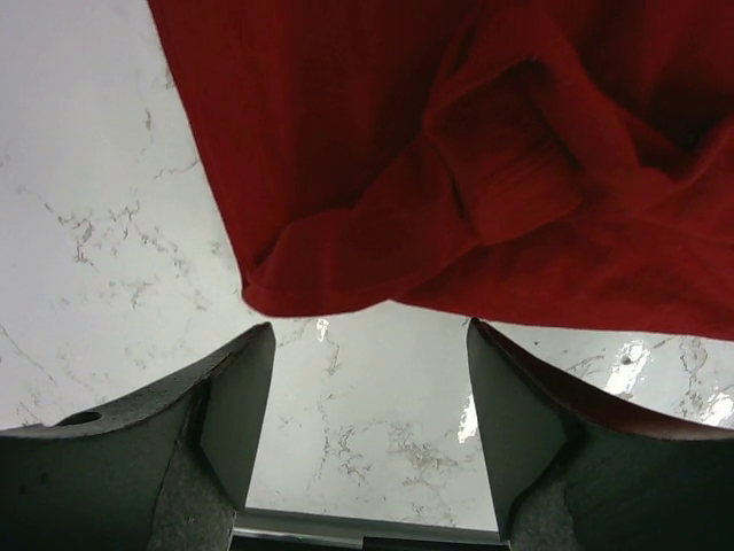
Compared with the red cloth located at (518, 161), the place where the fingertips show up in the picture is lower.
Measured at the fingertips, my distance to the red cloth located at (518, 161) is 7.4 cm.
